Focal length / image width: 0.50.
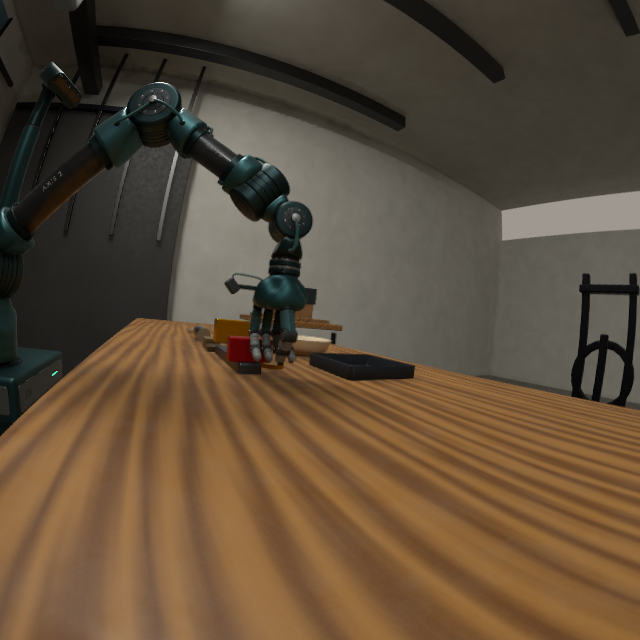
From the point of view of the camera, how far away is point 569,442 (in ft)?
1.01

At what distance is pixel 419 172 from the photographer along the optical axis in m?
5.31

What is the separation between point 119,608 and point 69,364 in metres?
3.74

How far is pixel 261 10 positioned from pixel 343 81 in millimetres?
1514

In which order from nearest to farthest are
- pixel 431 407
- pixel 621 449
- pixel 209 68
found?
pixel 621 449 < pixel 431 407 < pixel 209 68

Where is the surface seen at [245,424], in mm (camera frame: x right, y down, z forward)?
(-84, 118, 342)

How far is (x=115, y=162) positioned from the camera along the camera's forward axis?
45.6 centimetres

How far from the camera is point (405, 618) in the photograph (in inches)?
3.73

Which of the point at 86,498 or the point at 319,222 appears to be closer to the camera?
the point at 86,498

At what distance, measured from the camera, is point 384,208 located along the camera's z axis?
4938 mm

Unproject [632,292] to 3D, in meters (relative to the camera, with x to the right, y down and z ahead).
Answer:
(1.719, -0.151, 1.156)

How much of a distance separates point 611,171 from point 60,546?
22.585ft

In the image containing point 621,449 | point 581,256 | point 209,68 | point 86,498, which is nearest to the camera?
point 86,498

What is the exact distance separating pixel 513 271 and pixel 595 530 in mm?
7605

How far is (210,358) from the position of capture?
756mm

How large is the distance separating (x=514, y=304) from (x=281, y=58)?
6.52m

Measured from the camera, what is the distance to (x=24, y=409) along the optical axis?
376 mm

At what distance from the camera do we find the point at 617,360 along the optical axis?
4060mm

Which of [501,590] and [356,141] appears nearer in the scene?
[501,590]

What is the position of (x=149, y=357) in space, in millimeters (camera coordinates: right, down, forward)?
(-385, 85, 650)

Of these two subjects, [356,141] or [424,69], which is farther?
[356,141]

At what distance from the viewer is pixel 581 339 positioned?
1.45 meters

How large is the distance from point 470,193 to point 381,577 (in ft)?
24.28
